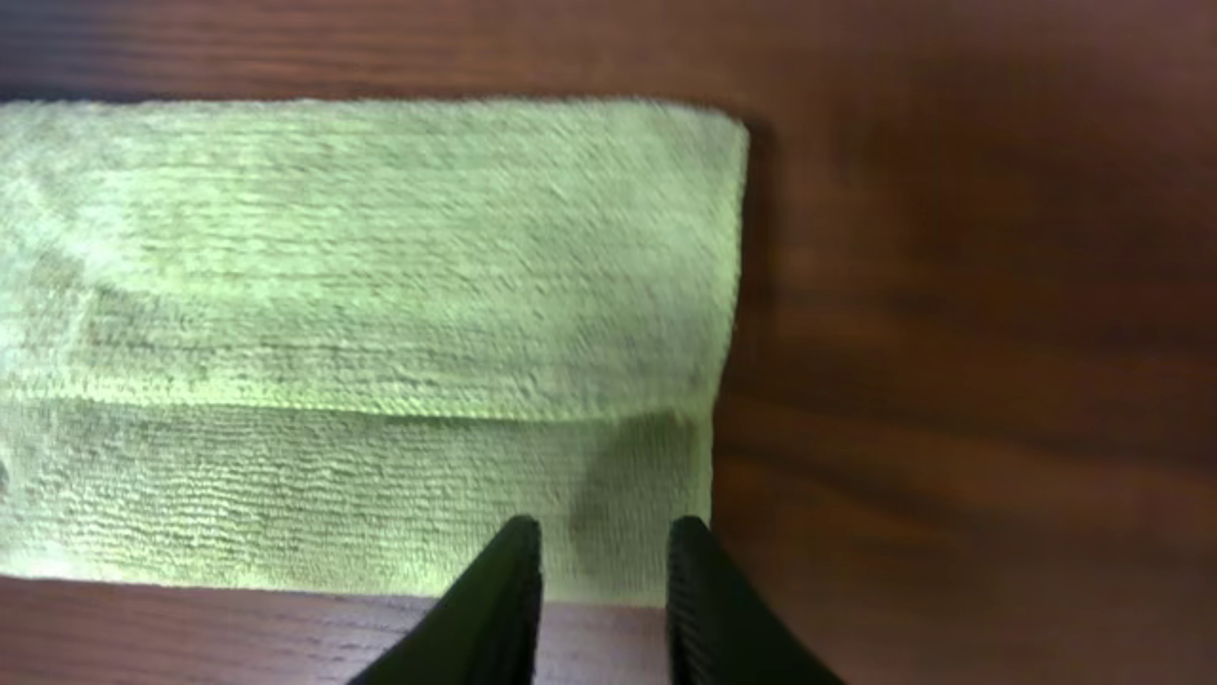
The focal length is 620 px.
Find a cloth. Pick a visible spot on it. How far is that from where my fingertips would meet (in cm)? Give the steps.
Where the fingertips would meet: pixel (601, 566), depth ≈ 9.5 cm
Cloth: pixel (366, 307), depth ≈ 13.0 cm
Forward = object depth - fingertip depth = 13.0 - 9.5 = 3.5 cm
Right of the fingertips ≈ -5.0 cm
Down from the fingertips ≈ -4.2 cm
Total distance = √(forward² + right² + down²) = √(3.5² + (-5.0)² + (-4.2)²) = 7.4 cm
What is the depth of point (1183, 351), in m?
0.139
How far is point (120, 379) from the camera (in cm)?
13.2
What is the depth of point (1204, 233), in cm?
14.4
